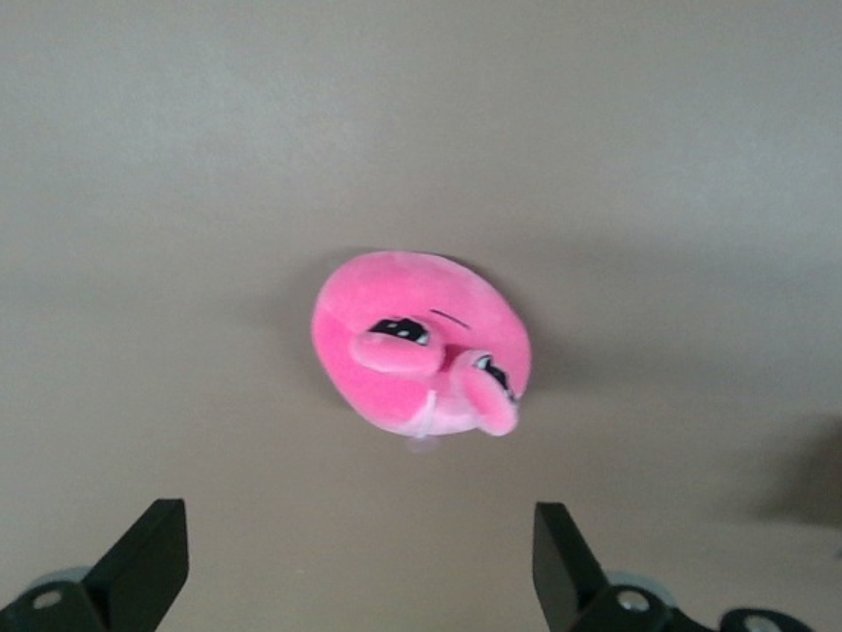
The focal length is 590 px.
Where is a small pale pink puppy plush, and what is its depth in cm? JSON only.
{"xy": [419, 341], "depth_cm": 39.5}
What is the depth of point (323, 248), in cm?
55.1
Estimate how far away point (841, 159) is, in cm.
51.1
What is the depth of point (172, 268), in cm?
56.4
